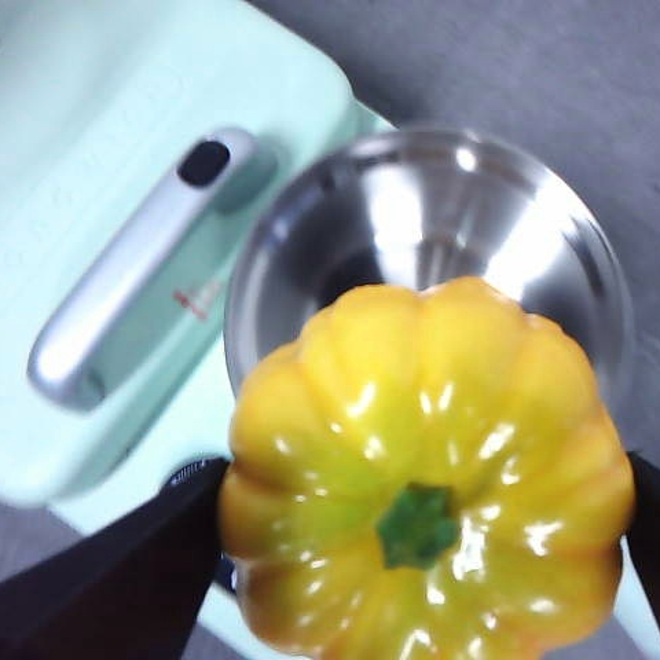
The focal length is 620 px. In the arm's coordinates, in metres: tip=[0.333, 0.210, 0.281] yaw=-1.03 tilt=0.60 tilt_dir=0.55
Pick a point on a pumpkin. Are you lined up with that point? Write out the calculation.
Pumpkin: at (426, 531)
Spot straight below the gripper: (428, 476)
Gap right in the image ~ 0.000 m
Gap up in the image ~ -0.008 m
Image right, in the arm's axes = (cos(yaw), sin(yaw)) = (cos(-1.03), sin(-1.03)) = (0.515, -0.857)
Image up, in the arm's axes = (-sin(yaw), cos(yaw)) = (0.857, 0.515)
Move = gap right * image right + gap up * image up = 0.000 * (0.515, -0.857) + (-0.008) * (0.857, 0.515) = (-0.007, -0.004) m
Target = tip + move = (0.333, 0.210) + (-0.007, -0.004) = (0.326, 0.206) m
Length of the move = sqrt((-0.007)**2 + (-0.004)**2) = 0.008 m
Lined up (within 0.02 m)? 0.008 < 0.02, so yes
